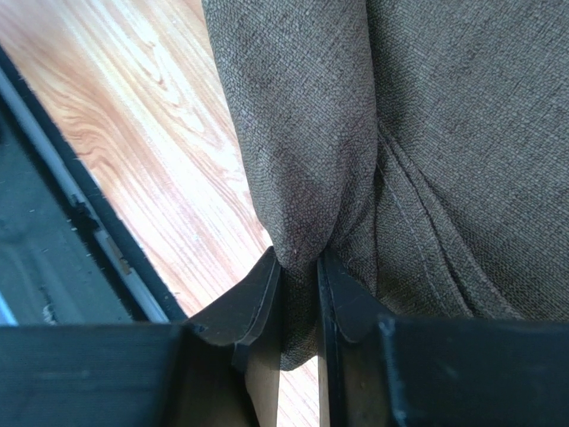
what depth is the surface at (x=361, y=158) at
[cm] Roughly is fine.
Approx. 13 centimeters
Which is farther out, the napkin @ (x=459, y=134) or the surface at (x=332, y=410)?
The napkin @ (x=459, y=134)
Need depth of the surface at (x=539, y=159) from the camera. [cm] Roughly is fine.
Approx. 11 centimeters
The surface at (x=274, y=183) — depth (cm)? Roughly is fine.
Approx. 12 centimeters
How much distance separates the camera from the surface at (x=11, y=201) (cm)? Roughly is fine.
Approx. 28 centimeters
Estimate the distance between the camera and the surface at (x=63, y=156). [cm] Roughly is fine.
Approx. 26 centimeters
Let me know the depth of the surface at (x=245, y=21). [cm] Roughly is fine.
Approx. 11 centimeters
